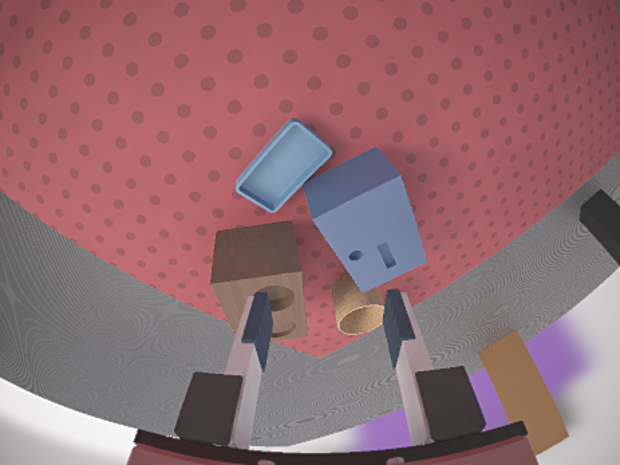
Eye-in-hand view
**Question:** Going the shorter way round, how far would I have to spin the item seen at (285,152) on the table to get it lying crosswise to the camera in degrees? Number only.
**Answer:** 47

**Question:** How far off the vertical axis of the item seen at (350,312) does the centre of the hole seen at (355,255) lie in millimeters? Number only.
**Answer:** 100

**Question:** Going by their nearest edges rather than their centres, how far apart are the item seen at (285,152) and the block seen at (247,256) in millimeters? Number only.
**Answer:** 18

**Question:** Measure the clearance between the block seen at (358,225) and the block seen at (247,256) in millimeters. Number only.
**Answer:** 24

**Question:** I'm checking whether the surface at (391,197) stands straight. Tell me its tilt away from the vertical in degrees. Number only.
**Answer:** 90

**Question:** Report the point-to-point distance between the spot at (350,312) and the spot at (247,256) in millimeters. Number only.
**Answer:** 159

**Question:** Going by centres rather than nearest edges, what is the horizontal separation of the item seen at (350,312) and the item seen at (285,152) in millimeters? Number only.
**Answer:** 170

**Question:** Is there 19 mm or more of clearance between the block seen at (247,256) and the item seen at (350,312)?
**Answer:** yep

